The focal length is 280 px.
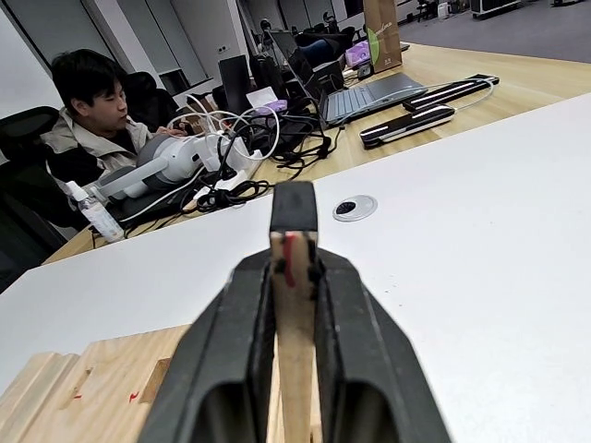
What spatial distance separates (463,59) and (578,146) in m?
0.665

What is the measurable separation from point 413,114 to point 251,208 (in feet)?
1.190

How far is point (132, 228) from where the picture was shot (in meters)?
0.643

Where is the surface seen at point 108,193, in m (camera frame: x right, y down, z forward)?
(-0.461, -0.110, 0.695)

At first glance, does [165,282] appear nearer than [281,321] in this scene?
No

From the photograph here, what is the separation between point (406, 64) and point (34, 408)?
4.243 feet

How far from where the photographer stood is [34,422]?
22.9 cm

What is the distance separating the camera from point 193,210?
0.570 m

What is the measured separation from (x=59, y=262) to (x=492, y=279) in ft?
2.525

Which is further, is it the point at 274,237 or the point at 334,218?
the point at 334,218

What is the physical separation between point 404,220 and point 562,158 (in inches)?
6.98

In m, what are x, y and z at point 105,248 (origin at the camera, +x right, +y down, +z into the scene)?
(-0.385, 0.022, 0.573)

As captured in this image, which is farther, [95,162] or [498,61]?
[95,162]

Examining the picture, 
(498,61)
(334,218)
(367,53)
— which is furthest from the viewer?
(367,53)

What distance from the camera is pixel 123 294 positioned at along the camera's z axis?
398 millimetres

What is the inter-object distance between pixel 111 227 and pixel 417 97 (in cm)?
74.5

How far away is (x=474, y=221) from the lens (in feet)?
0.884

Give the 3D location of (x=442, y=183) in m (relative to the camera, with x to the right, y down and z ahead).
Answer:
(0.178, -0.066, 0.338)

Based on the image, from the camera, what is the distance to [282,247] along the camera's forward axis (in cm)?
7.6

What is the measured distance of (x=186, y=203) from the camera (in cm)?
62.7

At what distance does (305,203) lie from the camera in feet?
0.275

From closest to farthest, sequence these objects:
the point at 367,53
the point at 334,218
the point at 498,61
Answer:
the point at 334,218, the point at 498,61, the point at 367,53

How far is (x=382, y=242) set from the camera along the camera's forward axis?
0.961 feet
